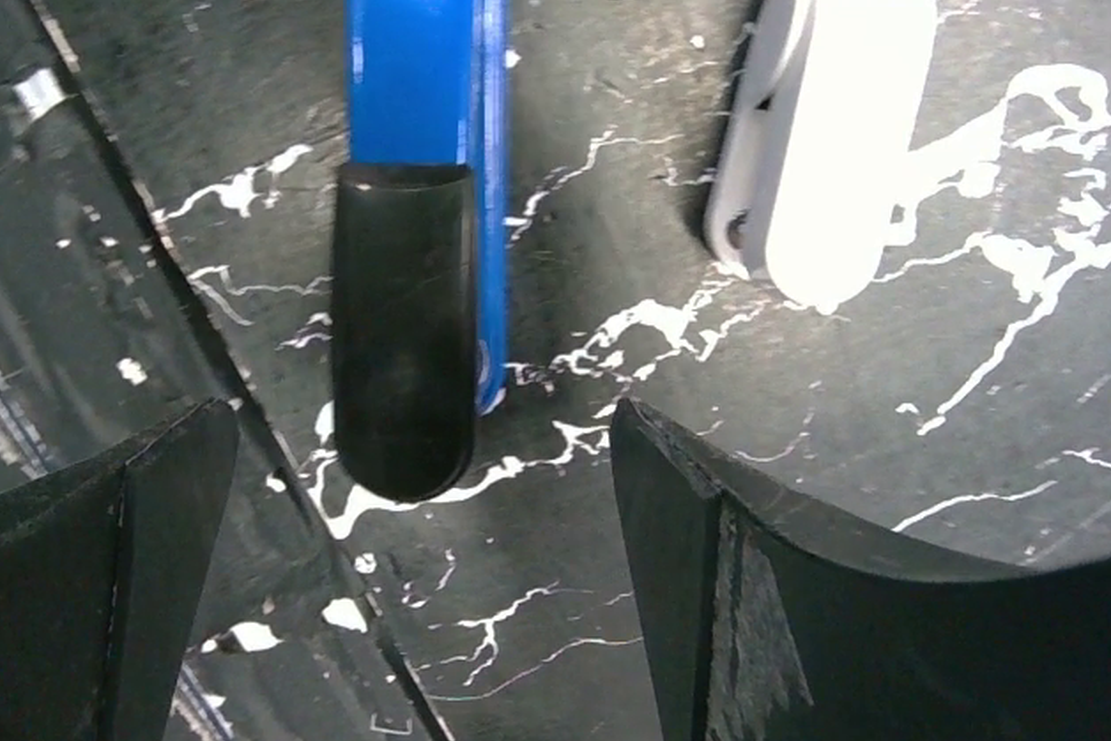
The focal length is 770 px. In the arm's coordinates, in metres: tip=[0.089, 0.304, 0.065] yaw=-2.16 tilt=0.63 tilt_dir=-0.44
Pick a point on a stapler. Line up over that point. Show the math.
Stapler: at (421, 177)
Where the gripper would land: (417, 416)
Offset right in the picture ≈ 0.002 m
Offset up in the picture ≈ 0.046 m
Picture right, in the arm's axes = (cos(yaw), sin(yaw)) = (cos(-2.16), sin(-2.16)) = (-0.556, -0.831)
Picture up, in the arm's axes = (-sin(yaw), cos(yaw)) = (0.831, -0.556)
Move = offset right * picture right + offset up * picture up = 0.002 * (-0.556, -0.831) + 0.046 * (0.831, -0.556) = (0.037, -0.027) m
Target = tip + move = (0.089, 0.304) + (0.037, -0.027) = (0.126, 0.277) m
Length of the move = sqrt(0.037^2 + (-0.027)^2) = 0.046 m
Lined up already (within 0.02 m)? 0.046 >= 0.02, so no
